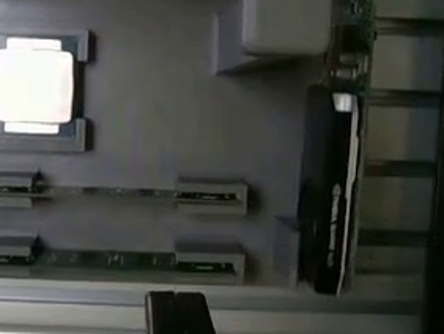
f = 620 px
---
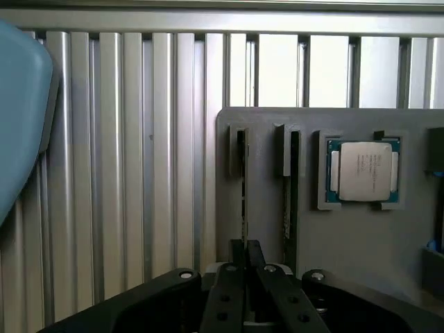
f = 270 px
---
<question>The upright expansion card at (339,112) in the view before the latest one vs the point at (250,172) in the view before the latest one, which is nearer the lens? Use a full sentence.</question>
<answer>Of the two, the upright expansion card at (339,112) in the view before the latest one and the point at (250,172) in the view before the latest one, the one nearest the camera is the upright expansion card at (339,112) in the view before the latest one.</answer>
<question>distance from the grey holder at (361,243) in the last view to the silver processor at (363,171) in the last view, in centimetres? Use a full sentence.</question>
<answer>The silver processor at (363,171) in the last view lies at a distance from the grey holder at (361,243) in the last view of about 5.9 cm.</answer>
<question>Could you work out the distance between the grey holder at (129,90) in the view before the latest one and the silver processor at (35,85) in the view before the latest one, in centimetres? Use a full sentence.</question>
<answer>The 3D distance between the grey holder at (129,90) in the view before the latest one and the silver processor at (35,85) in the view before the latest one comes to 5.1 cm.</answer>
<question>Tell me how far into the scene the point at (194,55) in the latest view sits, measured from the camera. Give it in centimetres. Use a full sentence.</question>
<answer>The camera's distance to the point at (194,55) in the latest view comes out to 21.1 cm.</answer>
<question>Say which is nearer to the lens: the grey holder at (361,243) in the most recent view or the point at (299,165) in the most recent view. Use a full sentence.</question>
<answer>Between the grey holder at (361,243) in the most recent view and the point at (299,165) in the most recent view, the one more in the foreground is the point at (299,165) in the most recent view.</answer>
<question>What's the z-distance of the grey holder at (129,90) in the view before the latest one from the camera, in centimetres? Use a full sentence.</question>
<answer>The range from the camera to the grey holder at (129,90) in the view before the latest one is 33.1 cm.</answer>
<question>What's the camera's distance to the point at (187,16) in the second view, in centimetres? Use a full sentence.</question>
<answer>The depth of the point at (187,16) in the second view is 20.8 cm.</answer>
